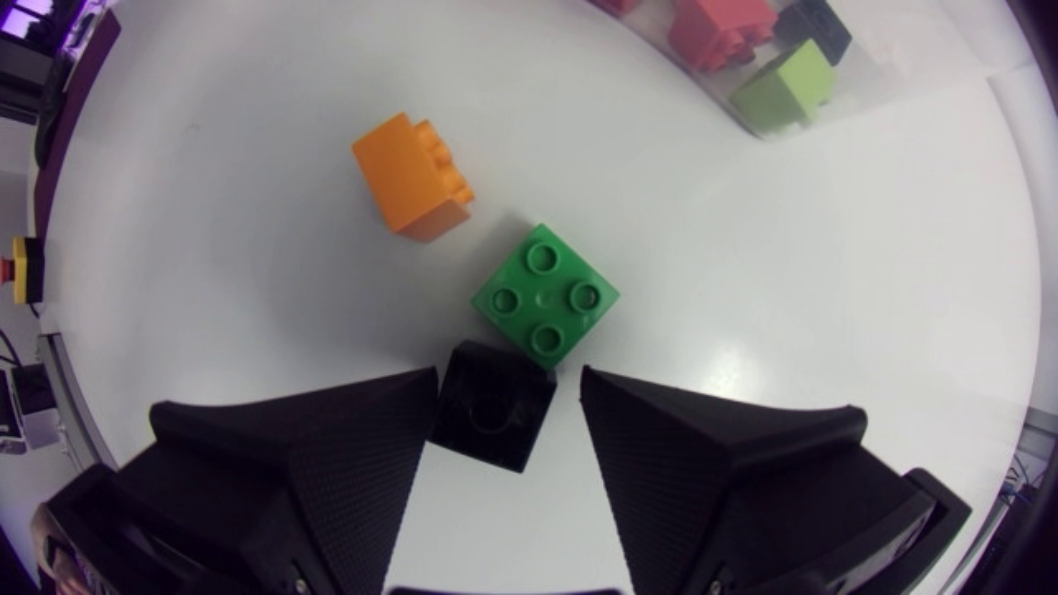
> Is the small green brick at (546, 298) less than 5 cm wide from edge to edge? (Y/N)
Y
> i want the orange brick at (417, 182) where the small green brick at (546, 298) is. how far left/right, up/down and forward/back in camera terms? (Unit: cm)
Right by 3.5 cm; down by 3.2 cm; forward by 0.9 cm
